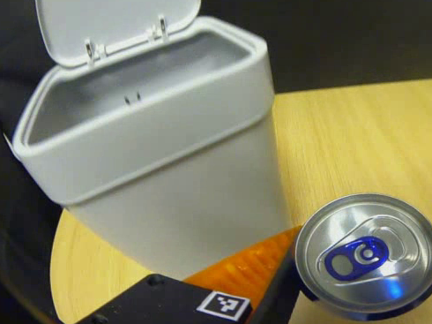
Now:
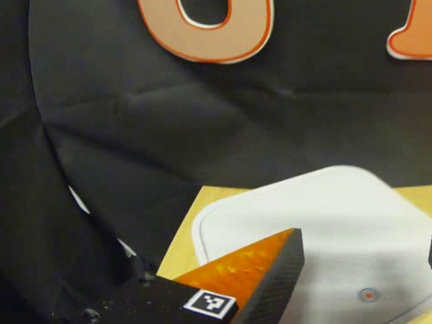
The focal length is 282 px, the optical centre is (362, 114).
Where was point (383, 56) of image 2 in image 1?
out of view
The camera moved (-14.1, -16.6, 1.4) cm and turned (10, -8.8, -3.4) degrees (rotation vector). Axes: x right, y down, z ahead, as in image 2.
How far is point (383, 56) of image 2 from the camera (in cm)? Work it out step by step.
Same point in image 1: out of view, so can't triangulate
Depth ≈ 45.3 cm
